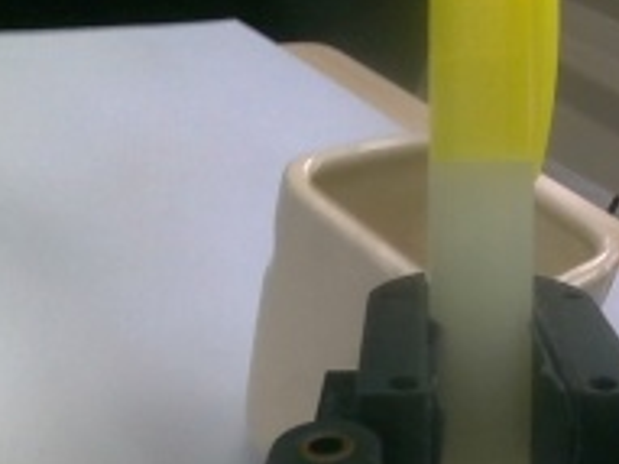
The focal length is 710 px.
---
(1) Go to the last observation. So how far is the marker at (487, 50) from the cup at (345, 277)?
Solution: approximately 9.8 cm
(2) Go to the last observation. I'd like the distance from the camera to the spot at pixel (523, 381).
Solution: approximately 8.7 cm
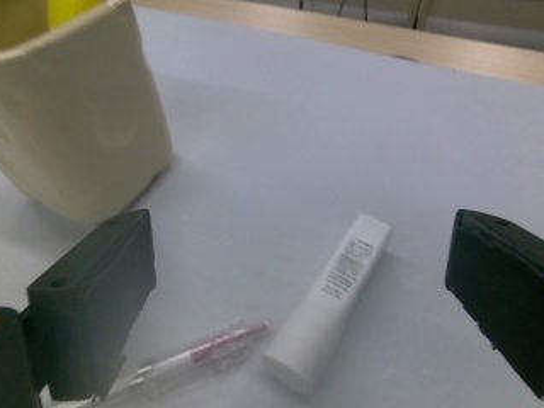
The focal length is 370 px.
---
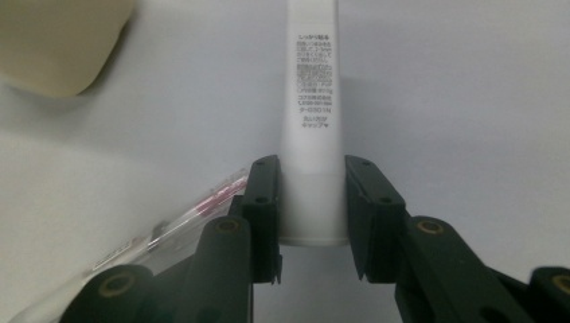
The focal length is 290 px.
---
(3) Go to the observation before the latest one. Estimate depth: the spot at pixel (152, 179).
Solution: approximately 23.8 cm
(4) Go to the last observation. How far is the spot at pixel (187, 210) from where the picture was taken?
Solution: approximately 13.8 cm
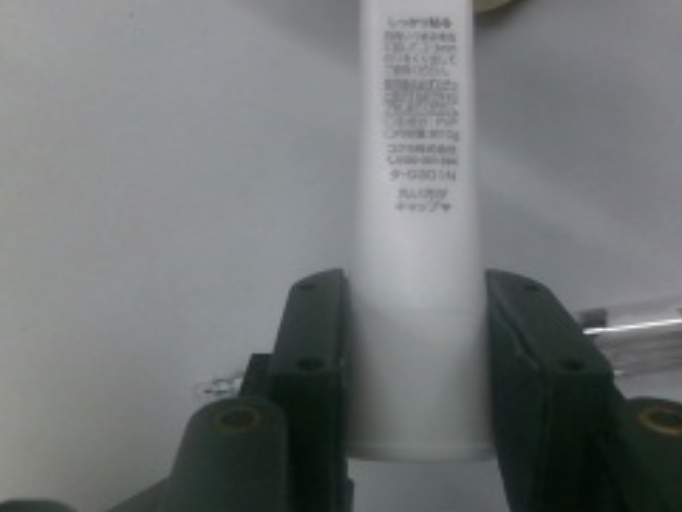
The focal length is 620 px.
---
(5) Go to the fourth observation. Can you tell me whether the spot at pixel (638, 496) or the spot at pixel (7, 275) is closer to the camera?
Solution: the spot at pixel (638, 496)
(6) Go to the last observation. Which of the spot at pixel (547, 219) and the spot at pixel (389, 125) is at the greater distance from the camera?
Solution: the spot at pixel (547, 219)
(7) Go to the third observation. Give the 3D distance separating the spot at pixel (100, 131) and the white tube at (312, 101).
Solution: approximately 12.6 cm
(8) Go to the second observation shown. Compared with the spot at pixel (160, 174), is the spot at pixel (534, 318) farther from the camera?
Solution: no
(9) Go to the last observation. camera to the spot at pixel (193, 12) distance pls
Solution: approximately 20.2 cm
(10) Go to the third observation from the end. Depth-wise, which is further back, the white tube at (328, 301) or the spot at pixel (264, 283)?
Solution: the spot at pixel (264, 283)
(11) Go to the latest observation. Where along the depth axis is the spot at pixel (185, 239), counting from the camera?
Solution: approximately 17.3 cm
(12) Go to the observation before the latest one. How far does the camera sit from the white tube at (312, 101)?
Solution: approximately 9.5 cm
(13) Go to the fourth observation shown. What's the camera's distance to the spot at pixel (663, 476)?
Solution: approximately 5.8 cm
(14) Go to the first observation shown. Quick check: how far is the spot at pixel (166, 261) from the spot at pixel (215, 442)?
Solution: approximately 10.9 cm
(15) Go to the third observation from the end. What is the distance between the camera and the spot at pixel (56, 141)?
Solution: approximately 16.2 cm
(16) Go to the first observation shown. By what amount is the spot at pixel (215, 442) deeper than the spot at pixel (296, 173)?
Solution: approximately 5.2 cm
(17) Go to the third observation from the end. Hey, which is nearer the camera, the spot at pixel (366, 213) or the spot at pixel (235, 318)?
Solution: the spot at pixel (235, 318)
